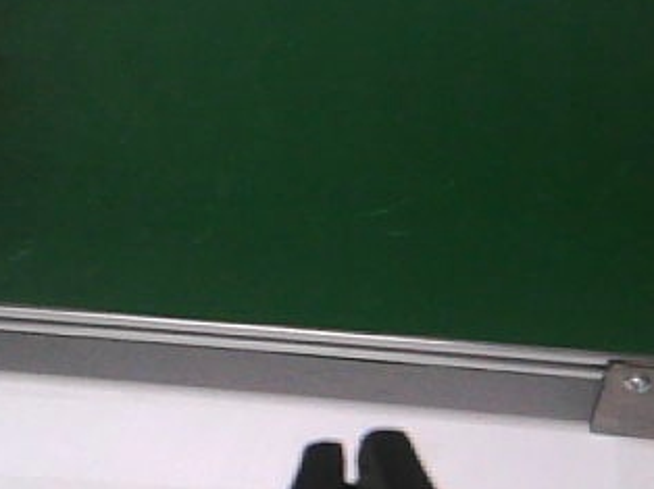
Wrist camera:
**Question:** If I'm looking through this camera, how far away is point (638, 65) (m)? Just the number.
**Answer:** 0.334

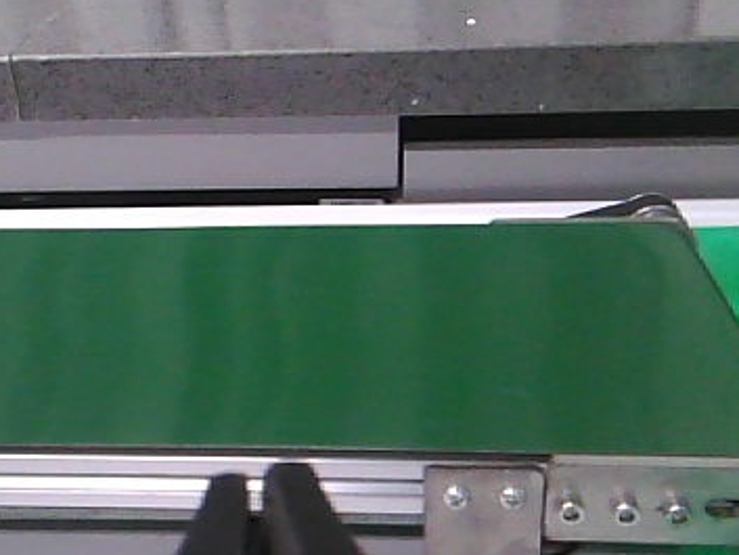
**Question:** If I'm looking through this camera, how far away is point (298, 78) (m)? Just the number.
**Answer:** 0.561

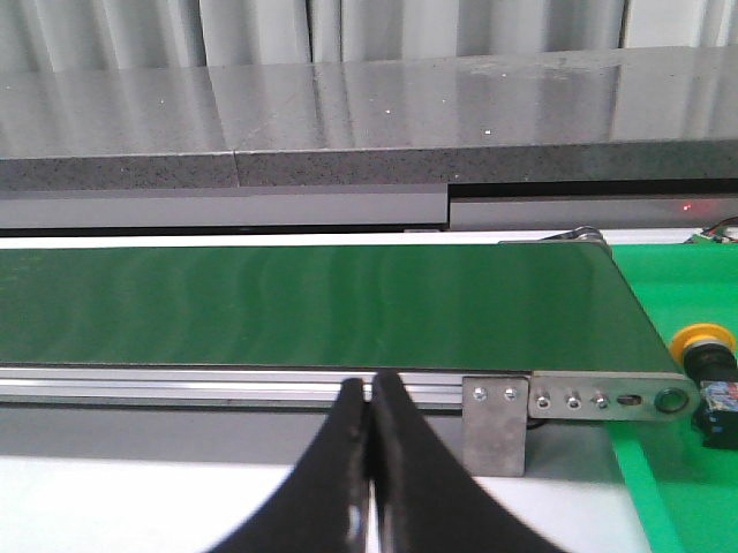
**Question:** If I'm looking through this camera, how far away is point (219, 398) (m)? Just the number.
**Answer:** 0.318

